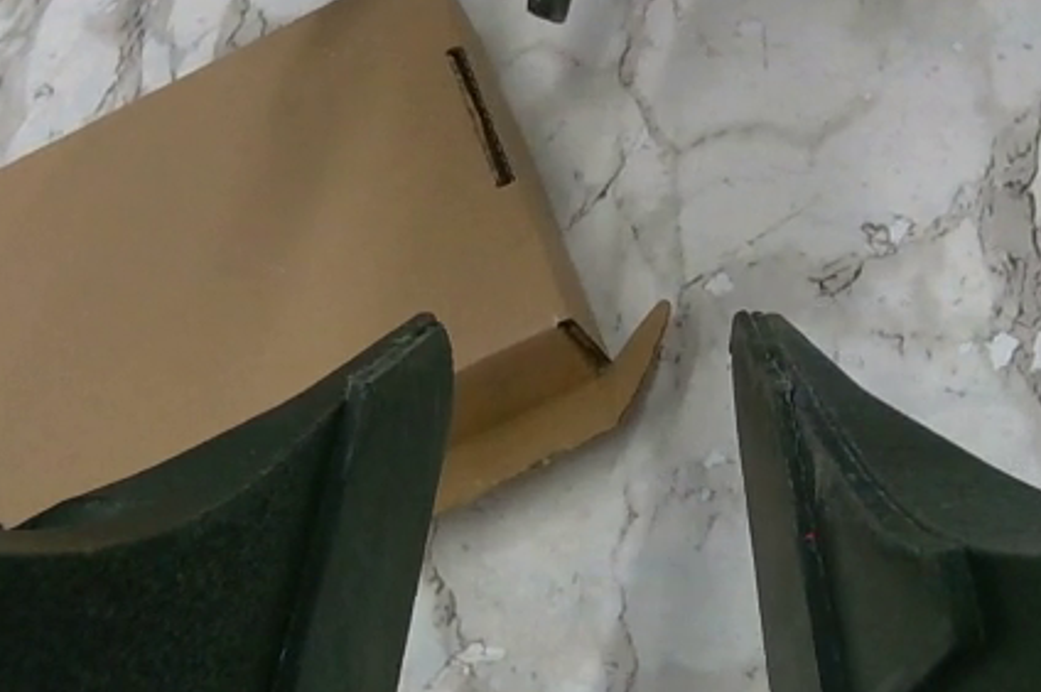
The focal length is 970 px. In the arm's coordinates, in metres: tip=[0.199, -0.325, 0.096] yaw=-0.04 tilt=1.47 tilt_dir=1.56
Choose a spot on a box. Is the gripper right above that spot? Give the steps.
Box: pixel (146, 283)
Where the gripper would land: (701, 496)
Offset right in the picture ≈ -0.133 m
Offset up in the picture ≈ 0.054 m
Picture right, in the arm's axes = (cos(yaw), sin(yaw)) = (cos(-0.04), sin(-0.04)) = (0.999, -0.040)
Picture up, in the arm's axes = (-sin(yaw), cos(yaw)) = (0.040, 0.999)
Move = offset right · picture right + offset up · picture up = -0.133 · (0.999, -0.040) + 0.054 · (0.040, 0.999) = (-0.131, 0.059) m
New position = tip + move = (0.199, -0.325) + (-0.131, 0.059) = (0.068, -0.266) m
Length of the move = √((-0.131)² + 0.059²) = 0.144 m
Lined up (within 0.02 m)? 0.144 ≥ 0.02, so no
